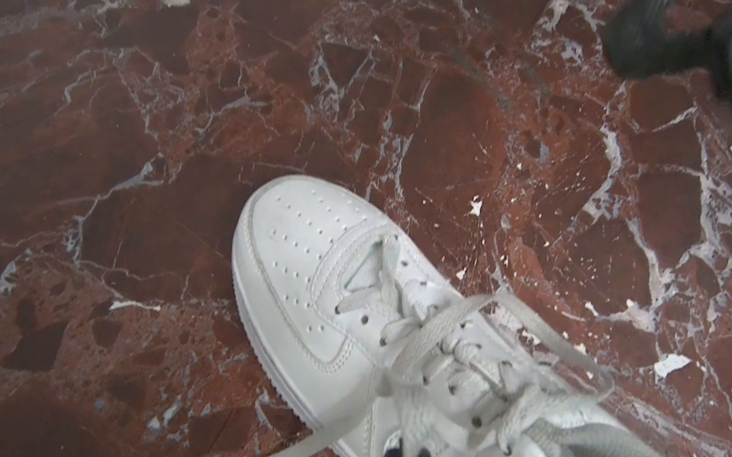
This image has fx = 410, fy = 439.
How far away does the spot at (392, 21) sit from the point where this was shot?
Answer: 364 millimetres
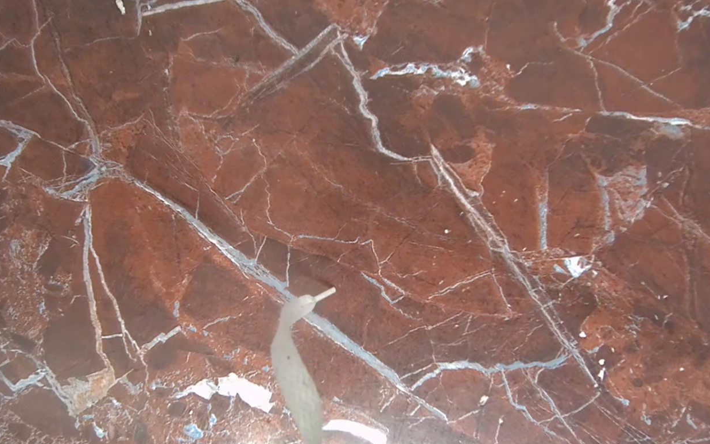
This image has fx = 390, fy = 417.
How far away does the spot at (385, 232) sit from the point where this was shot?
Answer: 210 millimetres
